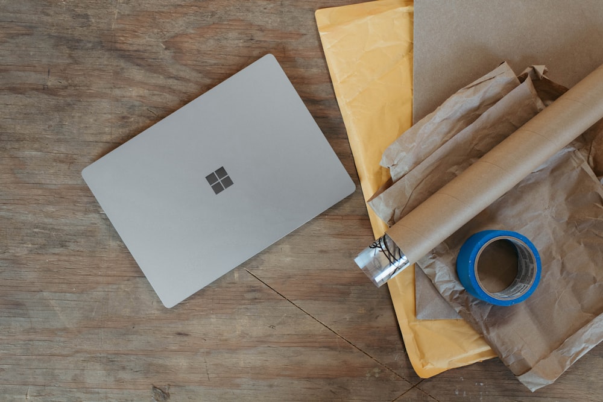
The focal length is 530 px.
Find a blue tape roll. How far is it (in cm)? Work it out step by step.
Position in the image: (523, 267)
Edges: (457, 257), (539, 277)
Apparent size = sqrt((539 - 457)^2 + (277 - 257)^2) = 84 px
Real size ≈ 10.7 cm
Distance from the camera = focal length * real size / apparent size = 530 * 10.7 / 84 = 67.5 cm
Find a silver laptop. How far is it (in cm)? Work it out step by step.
Position in the image: (217, 179)
Edges: (123, 240), (313, 122)
Apparent size = sqrt((313 - 123)^2 + (240 - 122)^2) = 224 px
Real size ≈ 31.1 cm
Distance from the camera = focal length * real size / apparent size = 530 * 31.1 / 224 = 73.6 cm
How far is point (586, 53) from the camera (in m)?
0.738
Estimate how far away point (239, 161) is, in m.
0.734
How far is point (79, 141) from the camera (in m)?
0.753
